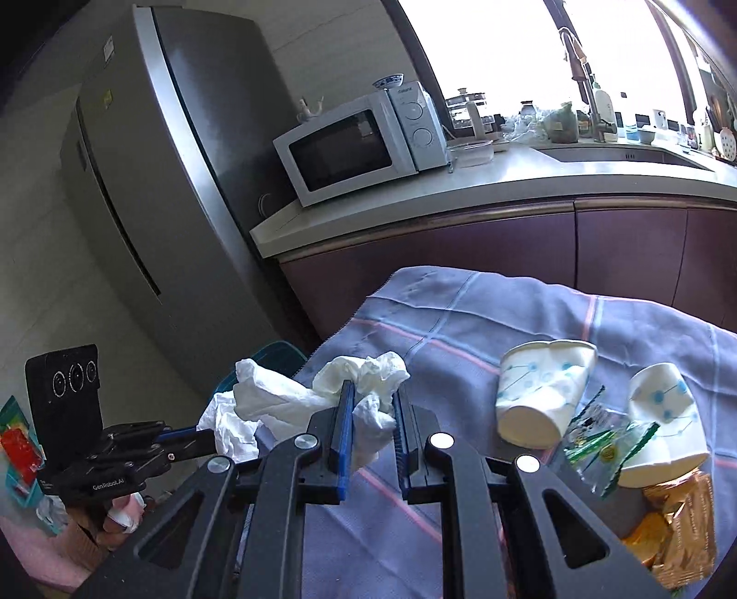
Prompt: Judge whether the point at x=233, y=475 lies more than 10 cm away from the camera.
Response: No

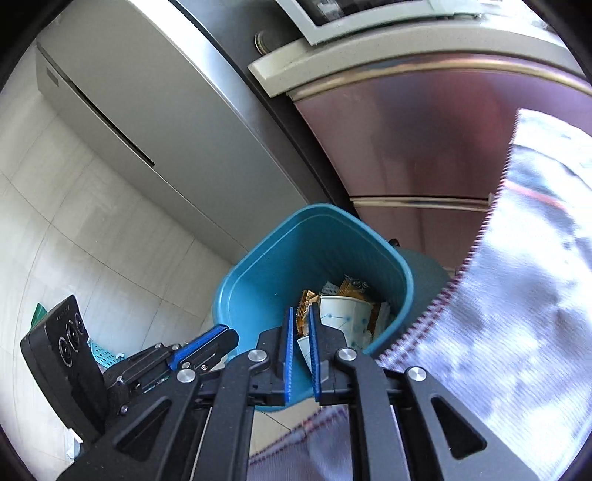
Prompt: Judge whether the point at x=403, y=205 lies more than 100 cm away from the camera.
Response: No

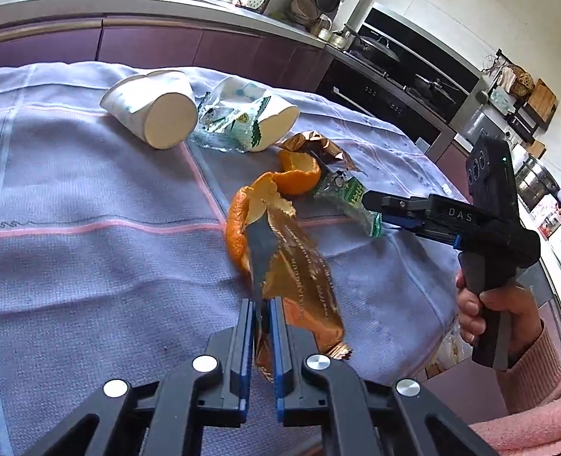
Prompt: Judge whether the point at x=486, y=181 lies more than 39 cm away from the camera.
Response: No

